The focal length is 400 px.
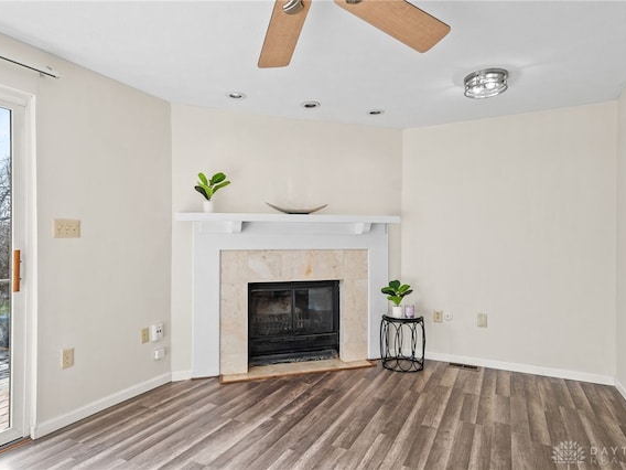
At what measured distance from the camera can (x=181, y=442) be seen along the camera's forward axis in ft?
7.46

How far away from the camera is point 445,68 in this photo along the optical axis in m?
2.53

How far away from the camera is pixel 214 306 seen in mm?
3328

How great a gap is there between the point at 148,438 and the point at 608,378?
11.1 ft

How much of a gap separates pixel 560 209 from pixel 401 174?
1394mm

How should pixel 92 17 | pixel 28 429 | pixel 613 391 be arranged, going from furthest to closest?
pixel 613 391
pixel 28 429
pixel 92 17

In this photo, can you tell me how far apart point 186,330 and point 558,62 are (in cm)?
324

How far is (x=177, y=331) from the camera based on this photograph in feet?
10.7

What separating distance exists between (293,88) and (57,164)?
1.60 m

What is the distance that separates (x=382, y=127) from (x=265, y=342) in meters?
2.30

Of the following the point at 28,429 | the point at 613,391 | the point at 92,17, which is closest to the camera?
the point at 92,17

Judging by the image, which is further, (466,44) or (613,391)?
(613,391)

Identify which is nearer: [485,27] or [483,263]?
[485,27]

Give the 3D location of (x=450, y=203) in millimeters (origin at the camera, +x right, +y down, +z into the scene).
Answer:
(1288, -294, 3704)

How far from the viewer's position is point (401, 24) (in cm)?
163

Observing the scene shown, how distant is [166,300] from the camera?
321 centimetres

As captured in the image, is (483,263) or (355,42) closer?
(355,42)

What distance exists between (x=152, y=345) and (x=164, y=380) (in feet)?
1.01

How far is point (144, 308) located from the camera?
3033mm

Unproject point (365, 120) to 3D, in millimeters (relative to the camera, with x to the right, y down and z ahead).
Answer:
(481, -1042, 3631)

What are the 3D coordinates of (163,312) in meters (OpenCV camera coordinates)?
(-1.18, 0.62, 3.19)

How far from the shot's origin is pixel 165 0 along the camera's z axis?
6.03 feet

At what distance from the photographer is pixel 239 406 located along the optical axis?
275 centimetres
